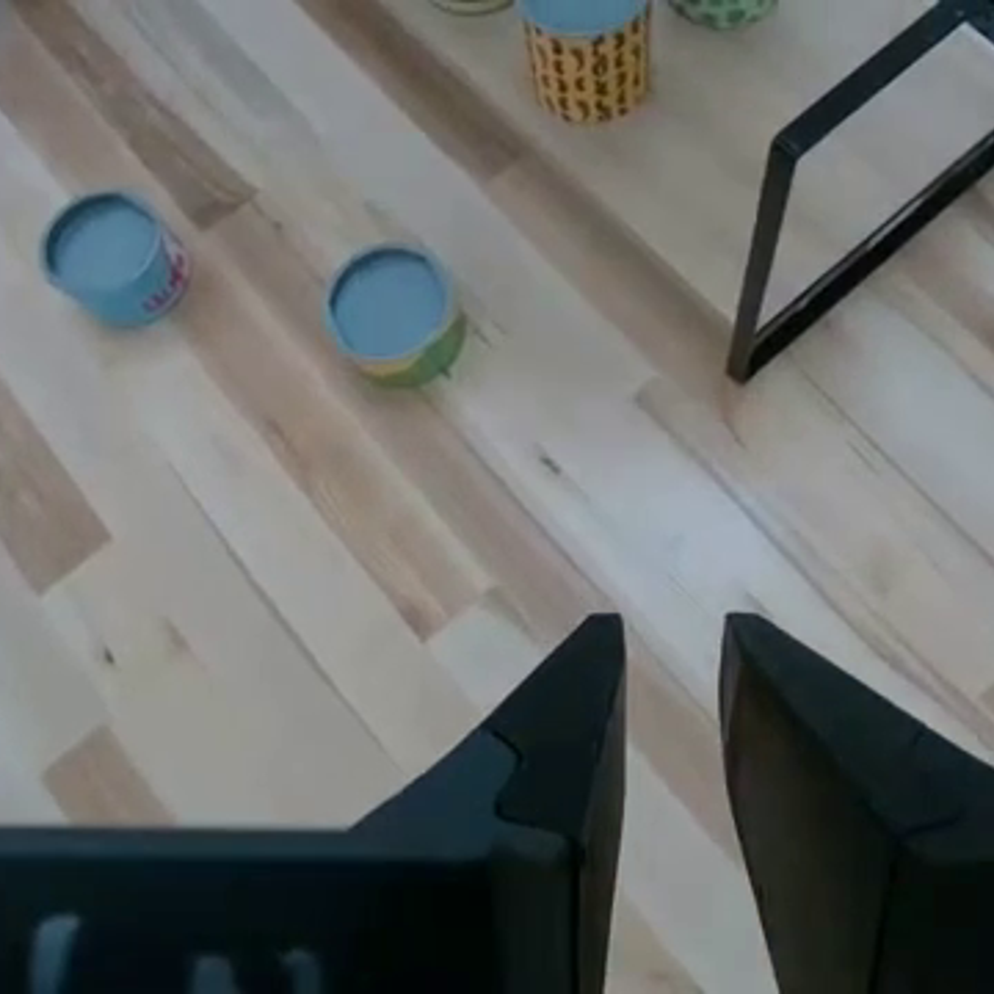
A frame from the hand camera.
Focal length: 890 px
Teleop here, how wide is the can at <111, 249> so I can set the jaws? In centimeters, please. 7.7 centimeters
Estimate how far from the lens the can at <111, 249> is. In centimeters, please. 46.9 centimeters
